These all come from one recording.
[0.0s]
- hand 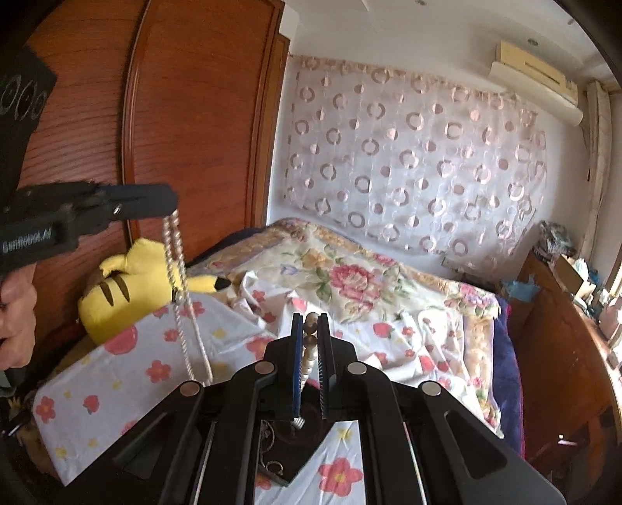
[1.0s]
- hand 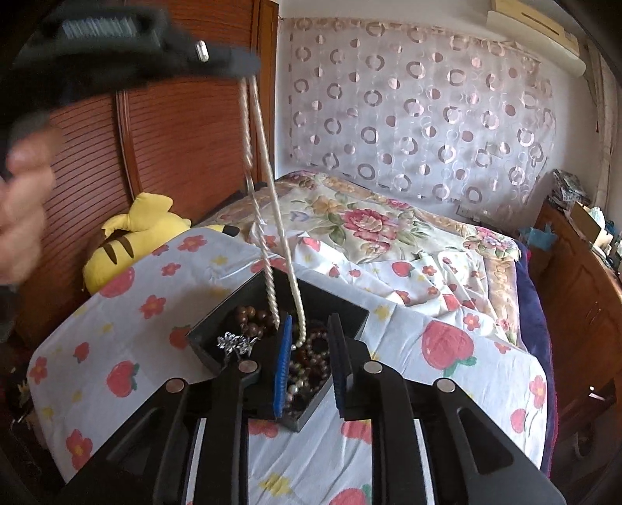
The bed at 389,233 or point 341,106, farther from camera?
Point 341,106.
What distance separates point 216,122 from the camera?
Approximately 2.9 ft.
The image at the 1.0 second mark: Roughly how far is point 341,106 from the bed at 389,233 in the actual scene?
Approximately 4.4 ft.
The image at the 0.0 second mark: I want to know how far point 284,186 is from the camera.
Approximately 7.3 ft.
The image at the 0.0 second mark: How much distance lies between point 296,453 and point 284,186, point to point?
Approximately 7.4 ft.
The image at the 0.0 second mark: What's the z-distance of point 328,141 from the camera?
Approximately 6.1 ft.
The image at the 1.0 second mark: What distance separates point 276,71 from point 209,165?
Approximately 4.9 ft.
